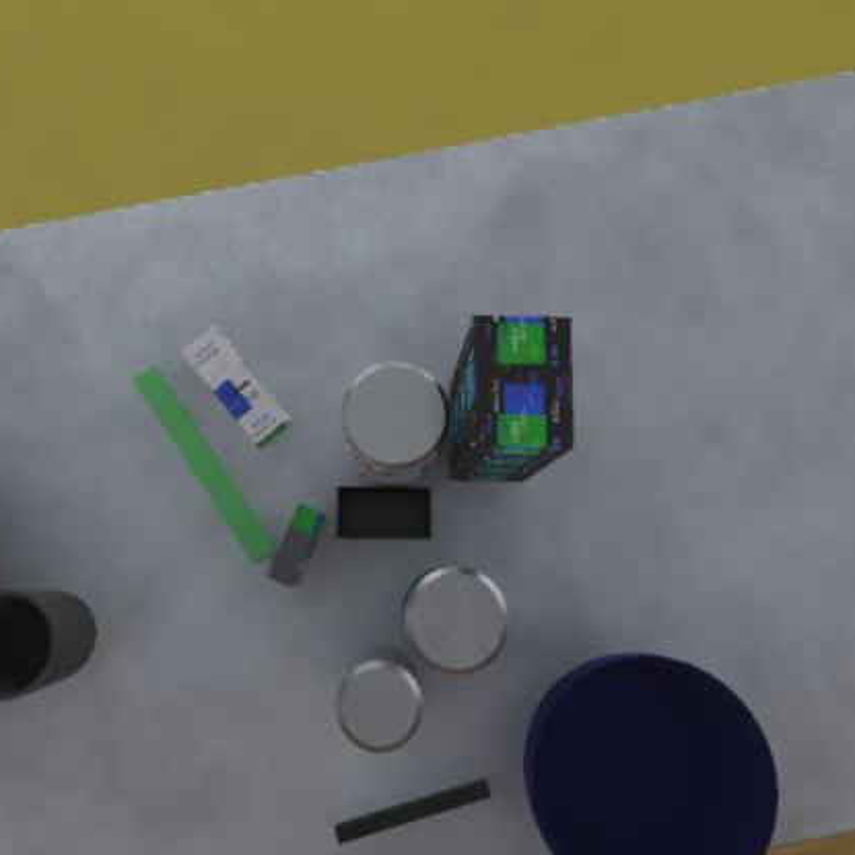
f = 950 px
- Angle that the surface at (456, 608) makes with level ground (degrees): 0
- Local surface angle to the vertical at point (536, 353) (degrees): 90
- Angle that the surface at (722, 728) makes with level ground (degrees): 79
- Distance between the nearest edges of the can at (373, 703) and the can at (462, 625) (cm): 1.0
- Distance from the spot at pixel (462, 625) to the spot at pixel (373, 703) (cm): 7.2
